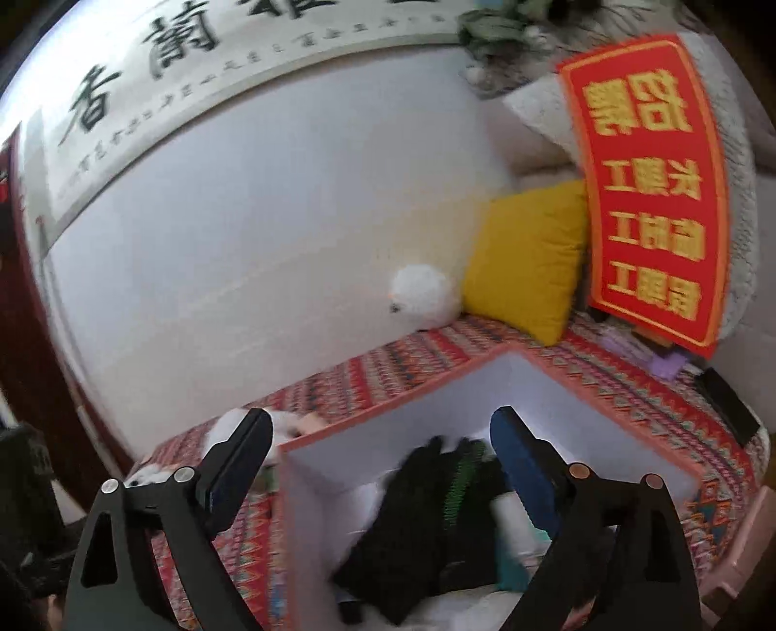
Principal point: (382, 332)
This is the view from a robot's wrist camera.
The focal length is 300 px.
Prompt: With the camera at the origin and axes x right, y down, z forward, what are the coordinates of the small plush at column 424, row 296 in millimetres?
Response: (114, -81, 743)

